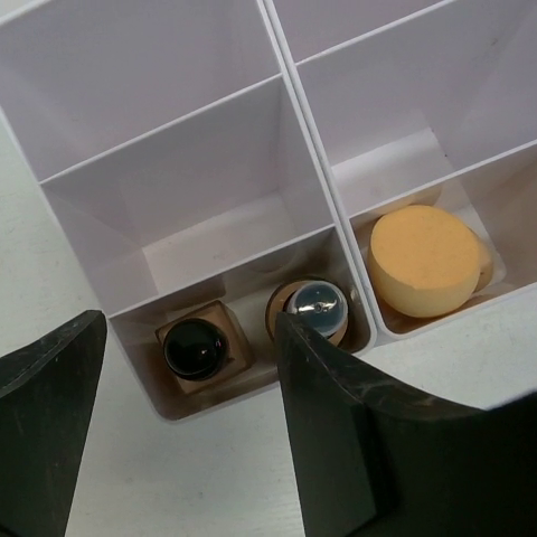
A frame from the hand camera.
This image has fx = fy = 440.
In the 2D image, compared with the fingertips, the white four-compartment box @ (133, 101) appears higher.
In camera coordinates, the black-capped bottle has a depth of 15.3 cm.
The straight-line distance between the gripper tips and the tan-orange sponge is 9.0 cm.
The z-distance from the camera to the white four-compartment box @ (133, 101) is 19.7 cm.
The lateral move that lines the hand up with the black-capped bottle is 0.2 cm to the right.
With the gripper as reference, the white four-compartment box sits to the left.
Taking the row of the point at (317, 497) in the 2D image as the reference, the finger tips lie above it.
